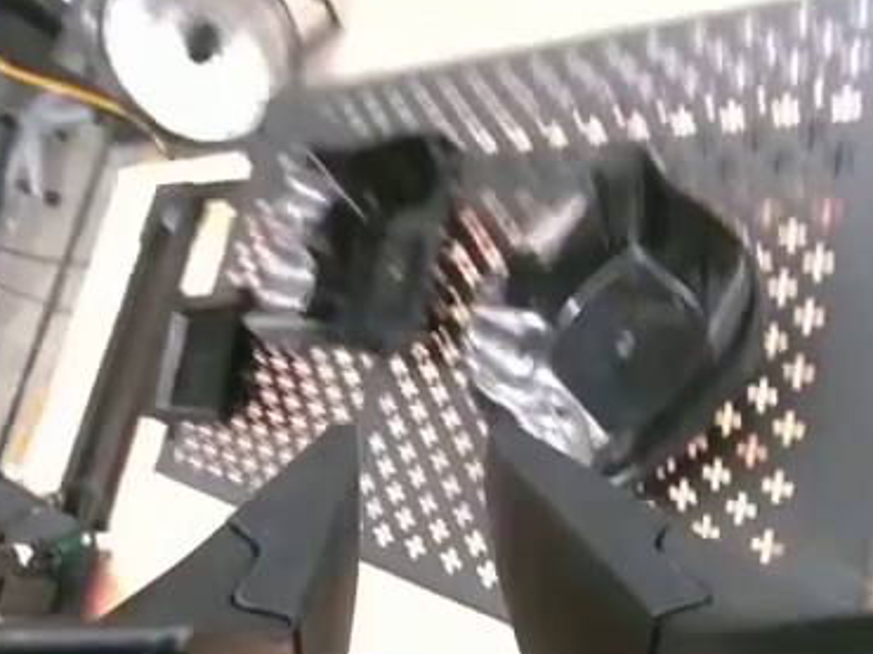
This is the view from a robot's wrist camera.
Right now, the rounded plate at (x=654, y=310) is 13 centimeters from the gripper tips.
